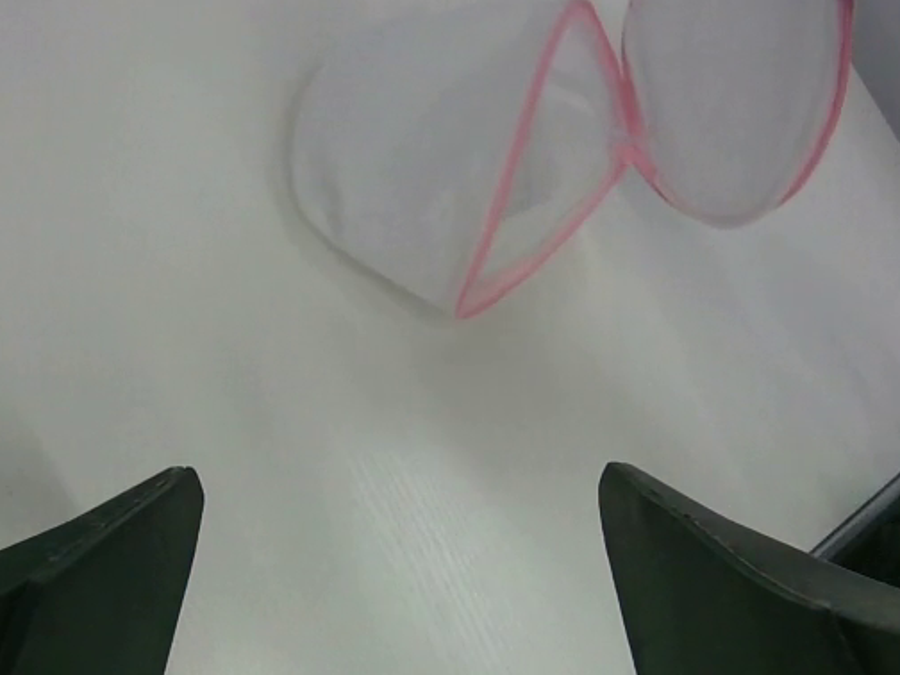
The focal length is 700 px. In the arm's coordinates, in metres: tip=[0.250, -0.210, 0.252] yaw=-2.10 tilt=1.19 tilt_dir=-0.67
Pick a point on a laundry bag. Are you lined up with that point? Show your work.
Laundry bag: at (461, 134)
Where the gripper would land, going straight down: (256, 556)
Error right in the picture: about 0.116 m
Error up in the picture: about 0.272 m
Picture right, in the arm's axes = (cos(yaw), sin(yaw)) = (cos(-2.10), sin(-2.10)) = (-0.505, -0.863)
Picture up, in the arm's axes = (-sin(yaw), cos(yaw)) = (0.863, -0.505)
Move = error right * picture right + error up * picture up = 0.116 * (-0.505, -0.863) + 0.272 * (0.863, -0.505) = (0.176, -0.237) m
New position = tip + move = (0.250, -0.210) + (0.176, -0.237) = (0.426, -0.447) m
Distance to move = sqrt(0.176^2 + (-0.237)^2) = 0.295 m
Lined up (within 0.02 m)? 0.295 >= 0.02, so no
